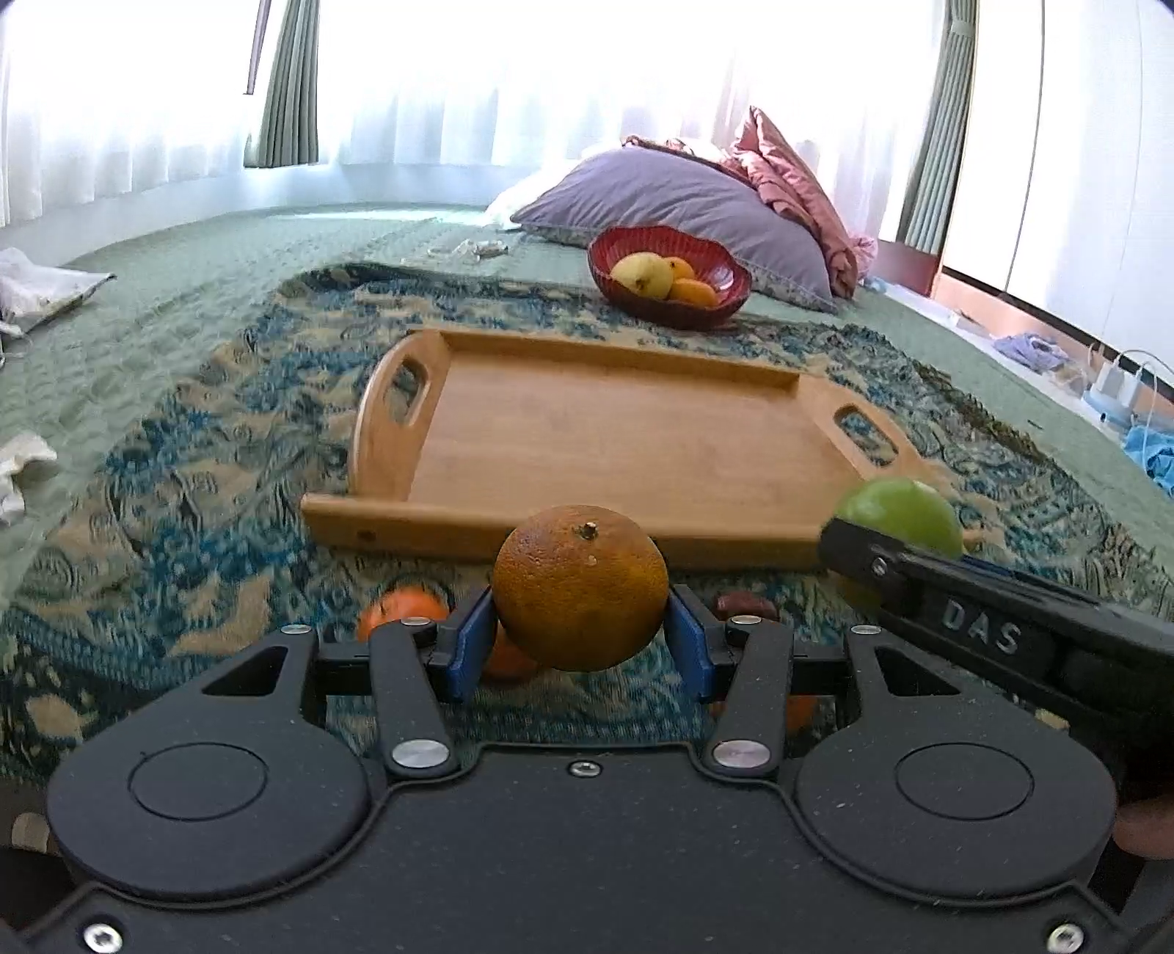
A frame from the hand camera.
Operator: Does a 4 inches opening suffice to grasp the larger orange seen at (580, 581) across its width? Return JSON.
Robot: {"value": true}
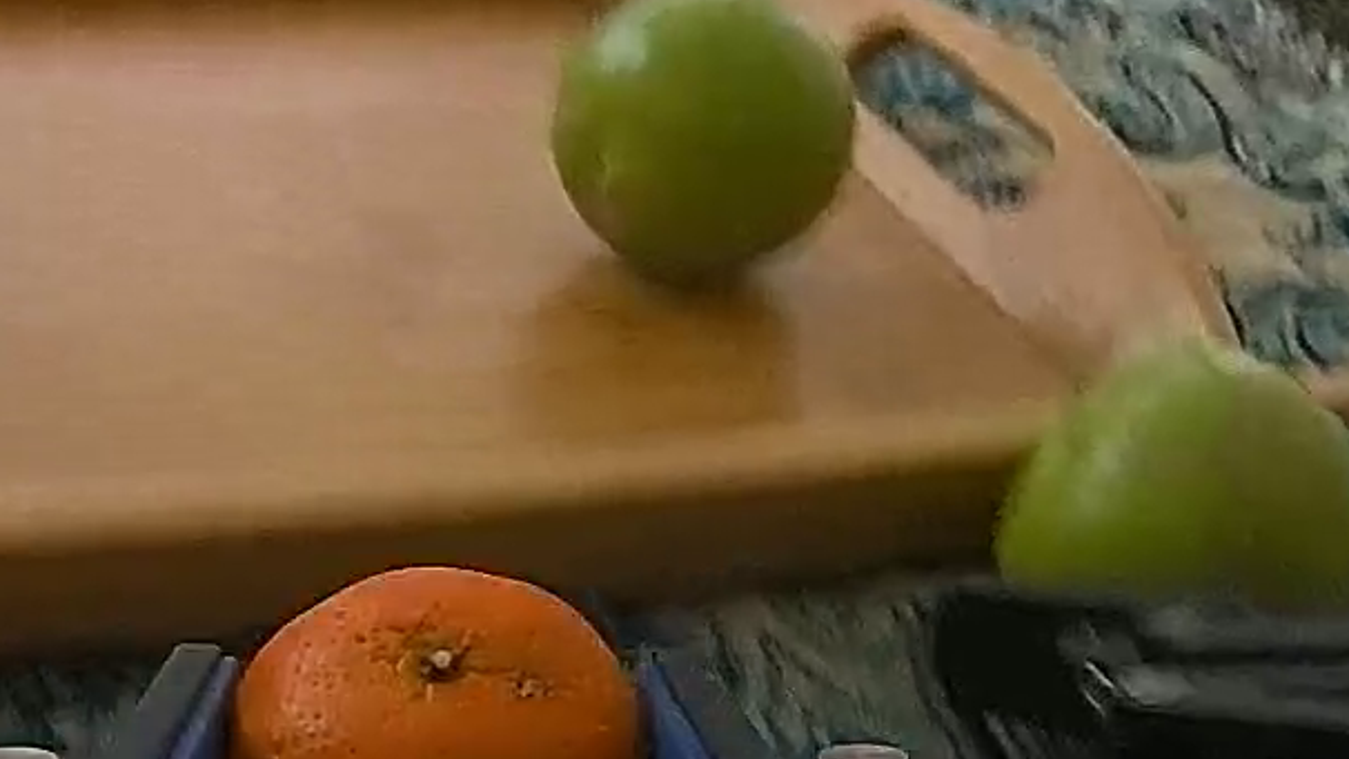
Operator: Does a 1.7 inches opening suffice to grasp the green apple seen at (697, 110) across its width? Return JSON.
Robot: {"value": false}
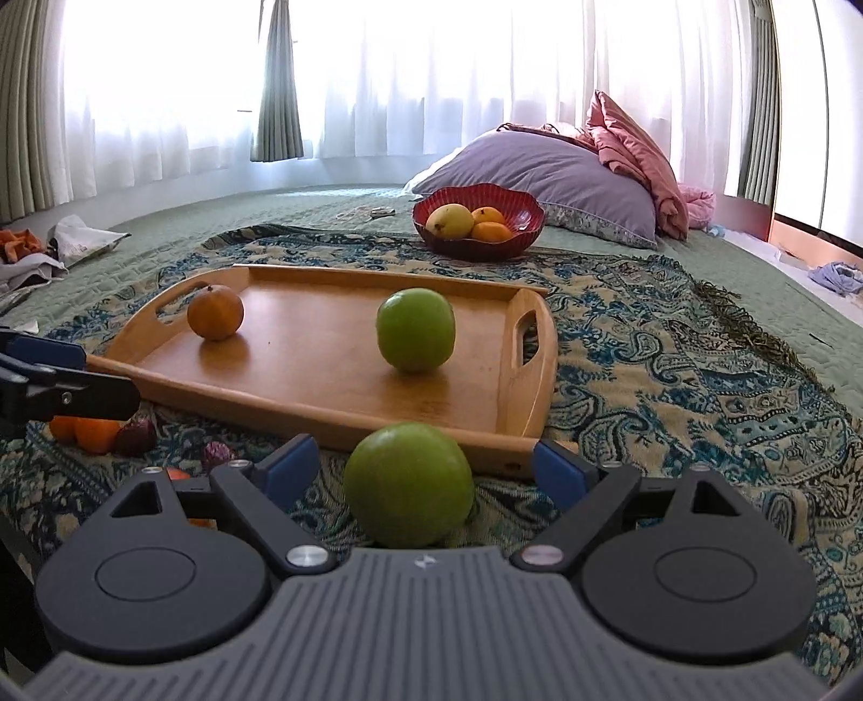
Operator: Does a 1.7 inches opening suffice to grasp the yellow fruit seen at (451, 220) across its width? Return JSON.
Robot: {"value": false}
